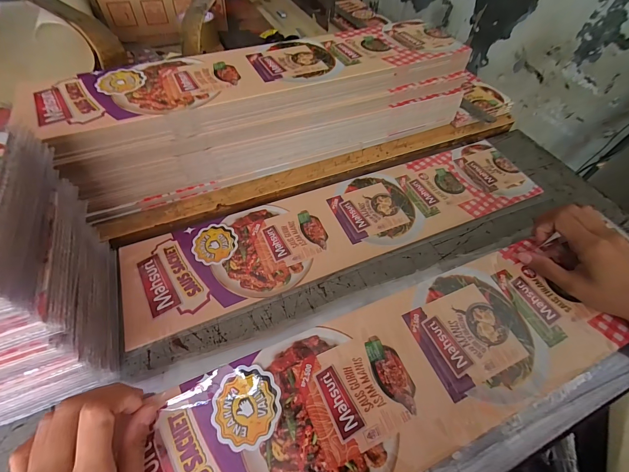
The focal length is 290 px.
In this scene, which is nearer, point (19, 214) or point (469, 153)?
point (19, 214)

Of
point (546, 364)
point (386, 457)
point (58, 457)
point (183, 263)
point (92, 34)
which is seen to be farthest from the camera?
point (92, 34)

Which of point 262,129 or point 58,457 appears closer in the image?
point 58,457

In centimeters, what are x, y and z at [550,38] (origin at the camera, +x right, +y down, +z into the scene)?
(63.4, -53.0, 78.0)

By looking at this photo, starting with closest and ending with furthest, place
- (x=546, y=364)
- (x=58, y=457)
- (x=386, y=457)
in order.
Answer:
(x=58, y=457), (x=386, y=457), (x=546, y=364)

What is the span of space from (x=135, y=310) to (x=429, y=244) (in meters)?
0.34

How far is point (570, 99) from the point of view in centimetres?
77.7

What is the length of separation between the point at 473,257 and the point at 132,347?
14.17 inches

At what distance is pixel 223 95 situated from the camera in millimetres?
323

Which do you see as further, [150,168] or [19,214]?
[150,168]

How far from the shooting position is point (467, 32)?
103.7cm

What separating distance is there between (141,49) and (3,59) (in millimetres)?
263

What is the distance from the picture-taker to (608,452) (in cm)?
56.0

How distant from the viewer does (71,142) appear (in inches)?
11.01

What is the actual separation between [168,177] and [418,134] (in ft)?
1.23

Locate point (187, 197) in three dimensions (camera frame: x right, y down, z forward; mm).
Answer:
(-165, -50, 378)

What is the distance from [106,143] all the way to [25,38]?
60.3cm

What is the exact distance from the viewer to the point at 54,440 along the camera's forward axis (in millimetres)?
175

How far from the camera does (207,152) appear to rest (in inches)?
13.62

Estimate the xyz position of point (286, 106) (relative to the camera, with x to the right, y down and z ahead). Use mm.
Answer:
(-33, -153, 344)

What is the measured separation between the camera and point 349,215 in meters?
0.38

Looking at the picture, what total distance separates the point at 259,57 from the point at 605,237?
0.43 metres

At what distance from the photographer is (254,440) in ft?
0.71
